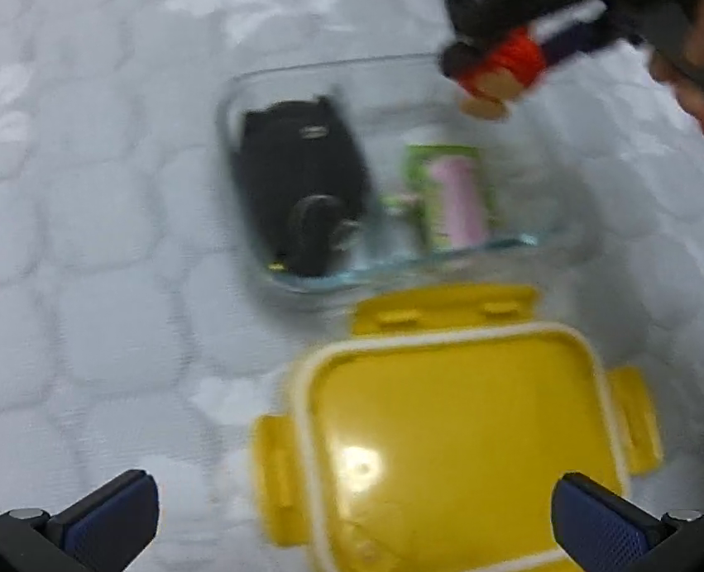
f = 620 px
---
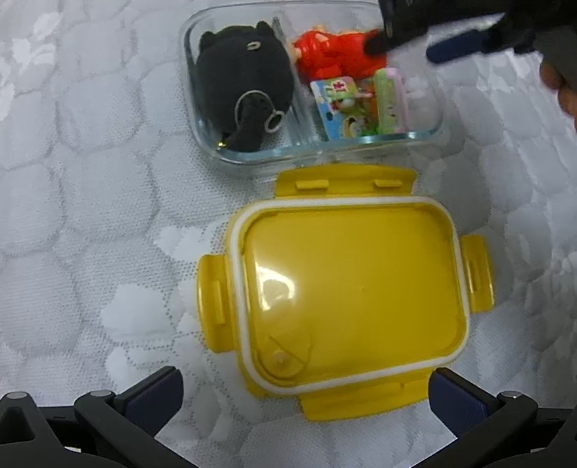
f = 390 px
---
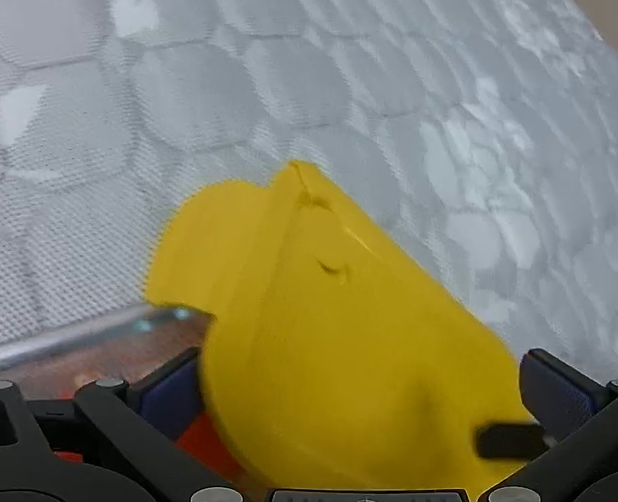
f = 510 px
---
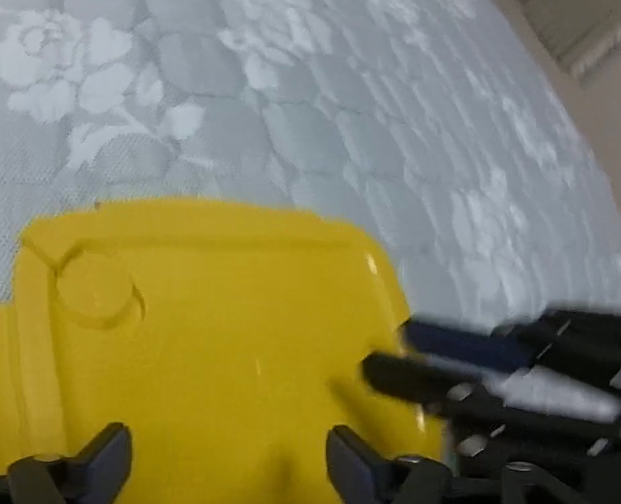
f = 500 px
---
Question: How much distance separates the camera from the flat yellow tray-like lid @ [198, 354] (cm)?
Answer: The depth is 19.1 cm.

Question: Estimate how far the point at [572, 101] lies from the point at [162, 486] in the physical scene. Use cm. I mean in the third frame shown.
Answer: That's roughly 55.2 cm.

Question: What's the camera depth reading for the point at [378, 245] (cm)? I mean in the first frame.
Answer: Close to 37.9 cm.

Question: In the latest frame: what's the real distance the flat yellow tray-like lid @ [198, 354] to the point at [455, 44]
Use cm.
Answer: Somewhere around 66.2 cm.

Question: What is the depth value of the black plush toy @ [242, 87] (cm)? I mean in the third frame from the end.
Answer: 24.9 cm or so.

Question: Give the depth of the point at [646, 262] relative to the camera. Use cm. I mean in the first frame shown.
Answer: That's 42.5 cm.

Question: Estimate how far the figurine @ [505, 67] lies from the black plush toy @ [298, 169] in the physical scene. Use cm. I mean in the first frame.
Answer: Close to 12.3 cm.

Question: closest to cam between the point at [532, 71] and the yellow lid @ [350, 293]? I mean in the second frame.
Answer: It looks like the yellow lid @ [350, 293] is nearer.

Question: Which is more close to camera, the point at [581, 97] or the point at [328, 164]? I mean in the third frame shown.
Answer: That would be the point at [328, 164].

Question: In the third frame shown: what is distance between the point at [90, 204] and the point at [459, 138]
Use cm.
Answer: About 25.8 cm.

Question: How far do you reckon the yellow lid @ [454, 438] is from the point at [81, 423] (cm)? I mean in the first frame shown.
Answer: Approximately 20.5 cm.

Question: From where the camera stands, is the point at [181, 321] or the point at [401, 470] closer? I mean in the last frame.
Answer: Looks like the point at [401, 470].

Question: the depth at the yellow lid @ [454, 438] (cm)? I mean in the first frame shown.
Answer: I'd say 33.7 cm.

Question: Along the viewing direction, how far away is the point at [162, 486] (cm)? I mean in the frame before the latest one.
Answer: 6.6 cm from the camera.

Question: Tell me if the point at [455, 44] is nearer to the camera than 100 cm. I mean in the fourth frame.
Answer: yes

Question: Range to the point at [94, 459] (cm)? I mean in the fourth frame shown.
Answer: Close to 10.2 cm.

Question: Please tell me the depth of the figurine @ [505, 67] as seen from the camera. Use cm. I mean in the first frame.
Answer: It's roughly 30.7 cm from the lens.

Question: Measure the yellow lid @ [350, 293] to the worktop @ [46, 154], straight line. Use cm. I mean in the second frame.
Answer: Straight line: 27.1 cm.

